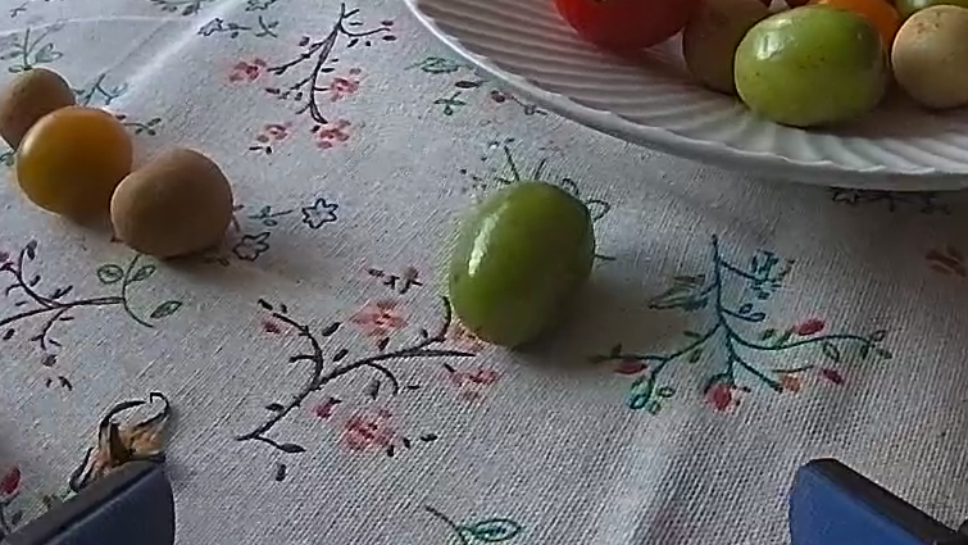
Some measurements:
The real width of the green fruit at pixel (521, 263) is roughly 3 cm.
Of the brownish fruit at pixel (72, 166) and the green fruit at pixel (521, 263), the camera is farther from the brownish fruit.
